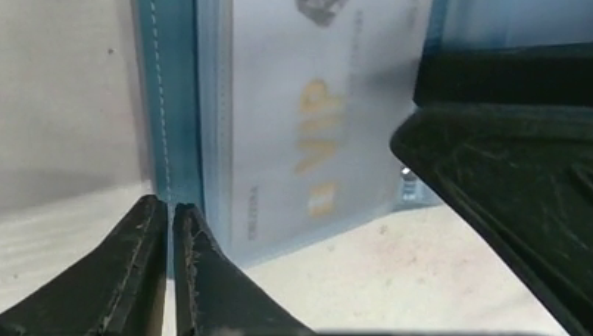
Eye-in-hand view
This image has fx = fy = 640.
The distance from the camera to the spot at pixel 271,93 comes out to 15.0 centimeters.
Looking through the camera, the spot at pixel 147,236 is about 11.7 centimeters away.
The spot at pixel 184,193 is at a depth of 16.5 centimeters.
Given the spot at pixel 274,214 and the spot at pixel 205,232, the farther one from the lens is the spot at pixel 274,214.
